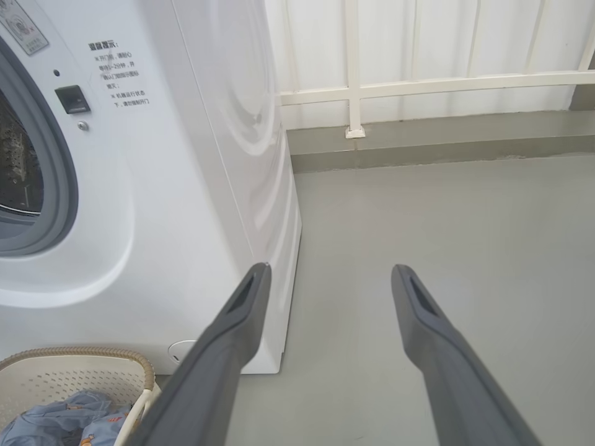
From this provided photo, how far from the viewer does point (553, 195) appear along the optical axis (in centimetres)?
76.2

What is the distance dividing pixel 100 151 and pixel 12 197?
28.4 centimetres

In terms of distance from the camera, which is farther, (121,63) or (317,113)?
(317,113)

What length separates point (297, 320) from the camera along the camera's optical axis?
0.593 meters

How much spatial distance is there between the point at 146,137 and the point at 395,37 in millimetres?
960

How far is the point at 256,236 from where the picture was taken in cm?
42.4

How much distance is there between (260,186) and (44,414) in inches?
15.74

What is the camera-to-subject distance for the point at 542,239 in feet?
2.116

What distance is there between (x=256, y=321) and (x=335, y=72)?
1.080 meters

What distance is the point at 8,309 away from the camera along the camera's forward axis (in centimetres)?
43.8

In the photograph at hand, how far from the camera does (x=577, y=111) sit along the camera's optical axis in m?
1.017

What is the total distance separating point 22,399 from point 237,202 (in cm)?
47.4

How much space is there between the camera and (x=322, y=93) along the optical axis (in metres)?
1.009

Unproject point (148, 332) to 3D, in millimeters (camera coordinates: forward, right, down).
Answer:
(443, -209, 154)

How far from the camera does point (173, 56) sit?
243mm

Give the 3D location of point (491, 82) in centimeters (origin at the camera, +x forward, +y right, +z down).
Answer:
(92.4, 62.1, -45.2)

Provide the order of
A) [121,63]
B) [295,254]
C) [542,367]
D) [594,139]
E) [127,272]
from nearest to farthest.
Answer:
[121,63] < [127,272] < [542,367] < [295,254] < [594,139]

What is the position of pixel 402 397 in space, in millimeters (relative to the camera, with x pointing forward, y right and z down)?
(446, 157, 262)

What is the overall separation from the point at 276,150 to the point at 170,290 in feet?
0.980

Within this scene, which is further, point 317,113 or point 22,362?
point 317,113

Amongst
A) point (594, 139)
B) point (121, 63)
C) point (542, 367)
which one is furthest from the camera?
point (594, 139)

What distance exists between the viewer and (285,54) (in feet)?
3.246

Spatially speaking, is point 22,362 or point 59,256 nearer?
point 59,256
